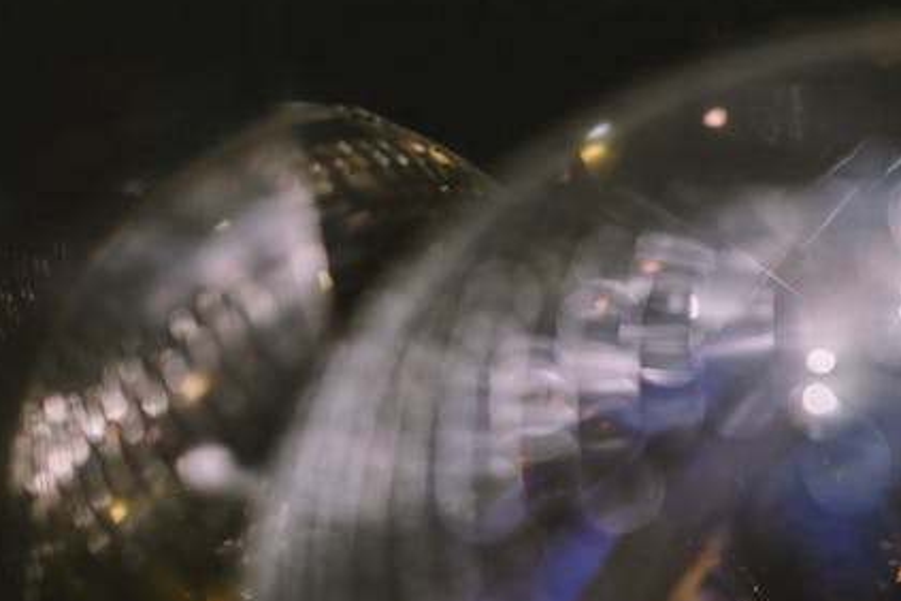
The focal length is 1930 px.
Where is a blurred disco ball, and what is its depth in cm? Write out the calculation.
Position in the image: (207, 339)
Edges: (33, 587), (373, 118)
Span in pixels = √((373 - 33)² + (587 - 118)²) = 579 px
Real span ≈ 28.0 cm
Depth = focal length · real span / span in pixels = 1930 · 28.0 / 579 = 93.3 cm
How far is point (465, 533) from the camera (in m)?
0.83
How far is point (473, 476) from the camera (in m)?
0.83
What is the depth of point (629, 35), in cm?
120.5
